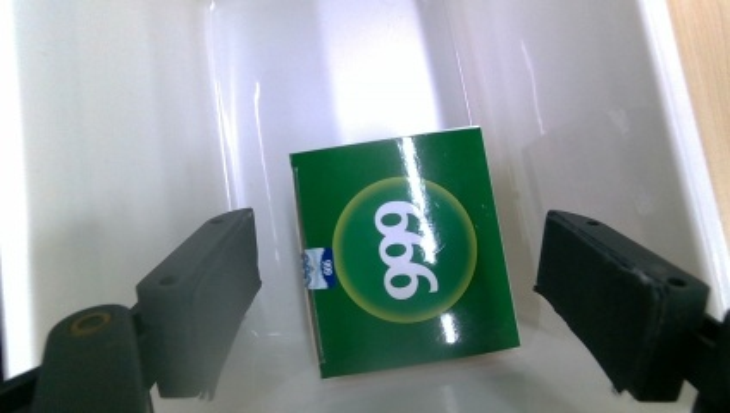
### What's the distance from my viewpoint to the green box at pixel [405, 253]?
14.9 centimetres.

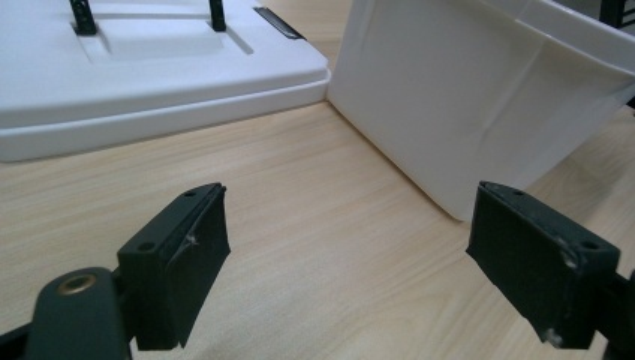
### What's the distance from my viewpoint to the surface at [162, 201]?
19.8 centimetres.

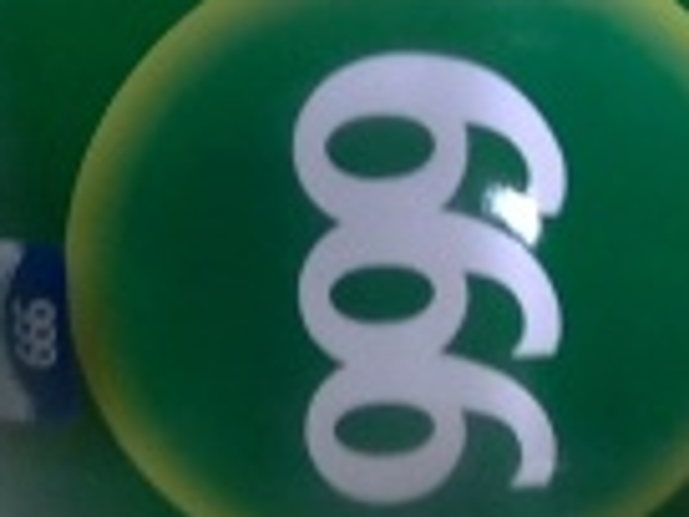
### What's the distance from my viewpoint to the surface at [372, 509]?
8.7 centimetres.

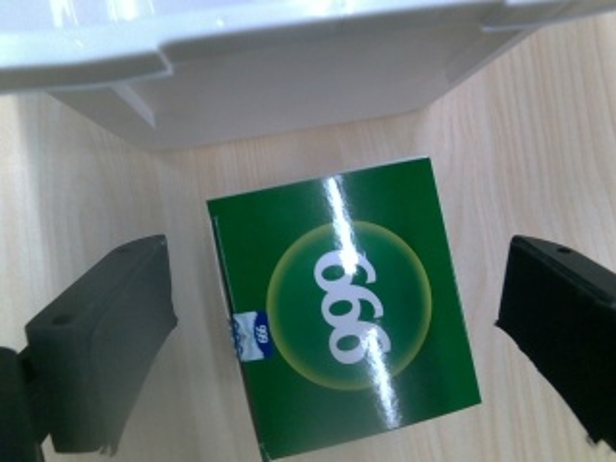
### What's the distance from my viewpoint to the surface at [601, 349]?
7.1 centimetres.

